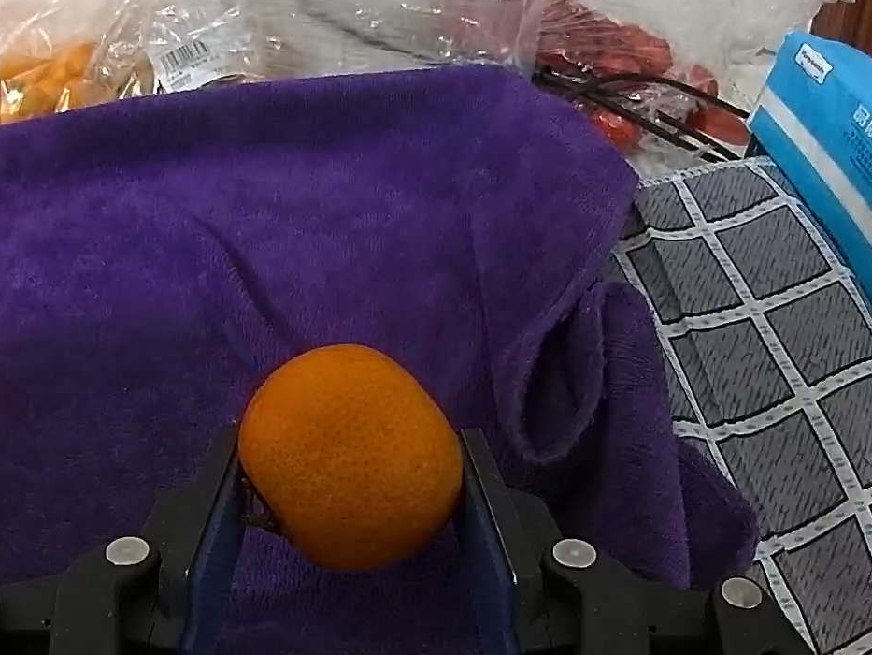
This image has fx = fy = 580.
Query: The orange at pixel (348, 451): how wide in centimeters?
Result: 3.5
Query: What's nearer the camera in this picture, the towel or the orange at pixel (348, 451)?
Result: orange
